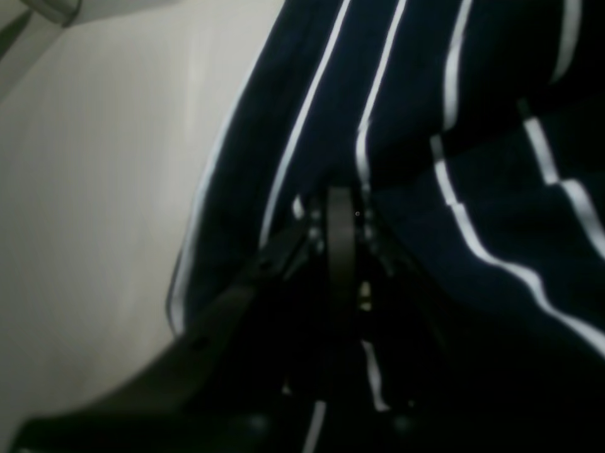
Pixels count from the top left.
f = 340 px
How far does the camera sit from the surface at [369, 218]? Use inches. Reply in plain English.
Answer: The distance between the lens and the surface at [369, 218] is 3.9 in.
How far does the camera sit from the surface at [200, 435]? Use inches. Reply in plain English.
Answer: The distance between the lens and the surface at [200, 435] is 1.6 in.
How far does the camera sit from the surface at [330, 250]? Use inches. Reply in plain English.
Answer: The distance between the lens and the surface at [330, 250] is 3.7 in.
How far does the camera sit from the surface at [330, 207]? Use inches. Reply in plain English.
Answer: The distance between the lens and the surface at [330, 207] is 4.0 in.
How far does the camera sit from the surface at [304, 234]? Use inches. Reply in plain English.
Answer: The distance between the lens and the surface at [304, 234] is 3.8 in.
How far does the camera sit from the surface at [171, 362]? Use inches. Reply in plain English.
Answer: The distance between the lens and the surface at [171, 362] is 2.4 in.
